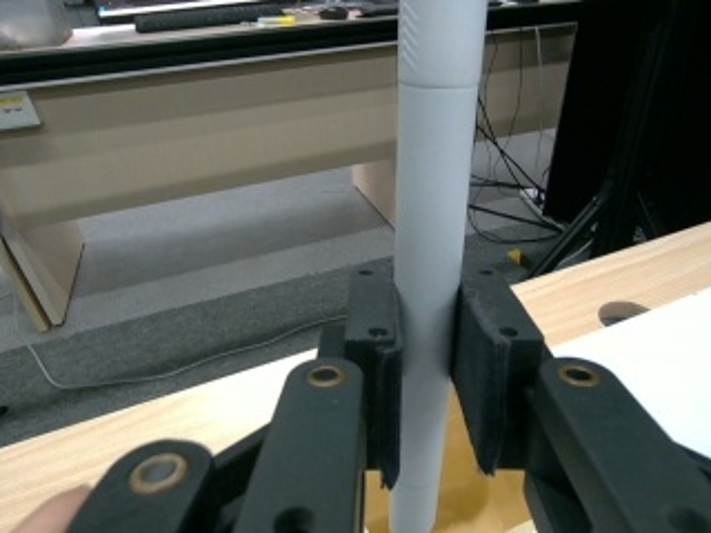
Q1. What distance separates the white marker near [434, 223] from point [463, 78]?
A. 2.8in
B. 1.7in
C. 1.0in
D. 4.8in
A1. C. 1.0in

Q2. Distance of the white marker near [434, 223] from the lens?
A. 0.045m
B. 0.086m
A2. B. 0.086m

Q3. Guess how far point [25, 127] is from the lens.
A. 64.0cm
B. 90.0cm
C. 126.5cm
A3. C. 126.5cm

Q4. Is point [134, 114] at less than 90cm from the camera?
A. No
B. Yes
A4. A. No

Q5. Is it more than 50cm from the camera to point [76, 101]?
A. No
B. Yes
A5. B. Yes

